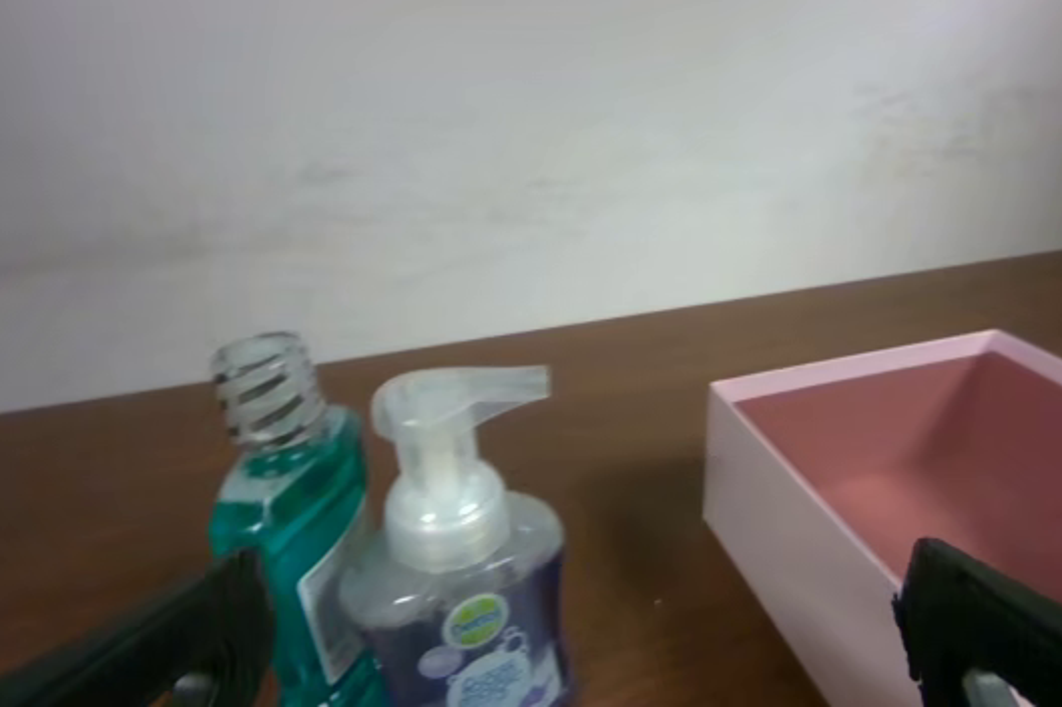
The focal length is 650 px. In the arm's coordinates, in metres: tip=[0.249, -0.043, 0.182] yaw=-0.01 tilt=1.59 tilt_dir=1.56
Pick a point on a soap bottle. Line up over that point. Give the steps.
Soap bottle: at (450, 585)
Where the gripper would land: below the picture
Offset right in the picture ≈ -0.051 m
Offset up in the picture ≈ 0.093 m
Picture right, in the arm's axes = (cos(yaw), sin(yaw)) = (cos(-0.01), sin(-0.01)) = (1.000, -0.010)
Picture up, in the arm's axes = (-sin(yaw), cos(yaw)) = (0.010, 1.000)
Move = offset right × picture right + offset up × picture up = -0.051 × (1.000, -0.010) + 0.093 × (0.010, 1.000) = (-0.050, 0.094) m
Goal = tip + move = (0.249, -0.043) + (-0.050, 0.094) = (0.199, 0.051) m
Distance to move = √((-0.050)² + 0.094²) = 0.106 m
Lined up before moving (within 0.02 m)? 0.106 ≥ 0.02, so no
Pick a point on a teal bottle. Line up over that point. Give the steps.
Teal bottle: at (278, 527)
Where the gripper would land: below the picture
Offset right in the picture ≈ -0.109 m
Offset up in the picture ≈ 0.101 m
Picture right, in the arm's axes = (cos(yaw), sin(yaw)) = (cos(-0.01), sin(-0.01)) = (1.000, -0.010)
Picture up, in the arm's axes = (-sin(yaw), cos(yaw)) = (0.010, 1.000)
Move = offset right × picture right + offset up × picture up = -0.109 × (1.000, -0.010) + 0.101 × (0.010, 1.000) = (-0.108, 0.102) m
Goal = tip + move = (0.249, -0.043) + (-0.108, 0.102) = (0.141, 0.059) m
Distance to move = √((-0.108)² + 0.102²) = 0.149 m
Lined up before moving (within 0.02 m)? 0.149 ≥ 0.02, so no
